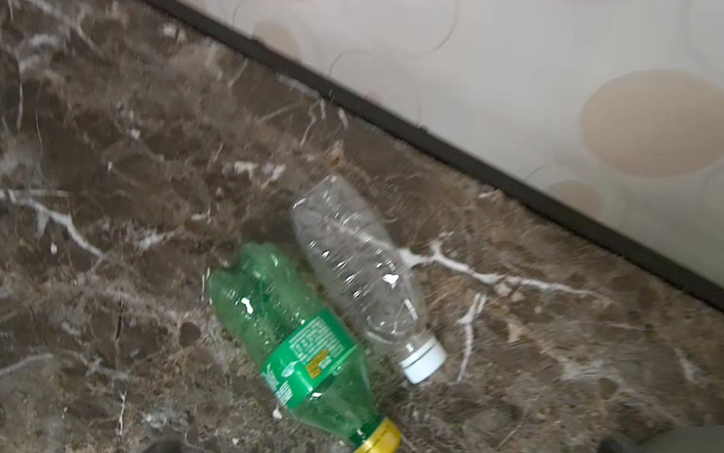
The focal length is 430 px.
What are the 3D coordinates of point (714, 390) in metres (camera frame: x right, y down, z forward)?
(0.301, 0.130, 0.343)

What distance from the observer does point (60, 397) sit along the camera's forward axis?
30.5 centimetres

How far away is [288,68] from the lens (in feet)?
1.405

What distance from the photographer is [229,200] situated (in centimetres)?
36.5

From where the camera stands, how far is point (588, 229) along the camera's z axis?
0.399 m

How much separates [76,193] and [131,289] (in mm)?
91

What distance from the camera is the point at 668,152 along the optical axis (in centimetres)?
32.2

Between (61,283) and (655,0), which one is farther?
(61,283)

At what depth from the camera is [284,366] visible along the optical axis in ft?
0.879

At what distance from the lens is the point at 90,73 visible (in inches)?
15.61

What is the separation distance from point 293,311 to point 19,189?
0.819ft

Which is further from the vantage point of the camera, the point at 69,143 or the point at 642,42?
the point at 69,143

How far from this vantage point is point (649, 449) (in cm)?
30.9

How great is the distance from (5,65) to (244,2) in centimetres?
21.3

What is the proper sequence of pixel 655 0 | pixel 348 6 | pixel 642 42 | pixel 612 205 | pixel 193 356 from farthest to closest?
pixel 612 205
pixel 348 6
pixel 193 356
pixel 642 42
pixel 655 0

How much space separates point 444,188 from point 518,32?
0.447 feet

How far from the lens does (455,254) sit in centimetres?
36.5

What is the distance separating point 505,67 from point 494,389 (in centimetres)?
24.1

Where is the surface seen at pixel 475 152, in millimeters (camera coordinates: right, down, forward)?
(116, -70, 422)

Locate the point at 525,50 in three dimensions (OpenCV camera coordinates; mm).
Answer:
(127, -127, 318)

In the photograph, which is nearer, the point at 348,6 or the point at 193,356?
the point at 193,356

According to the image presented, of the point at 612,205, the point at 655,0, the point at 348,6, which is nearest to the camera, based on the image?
the point at 655,0

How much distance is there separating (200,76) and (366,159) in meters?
0.172
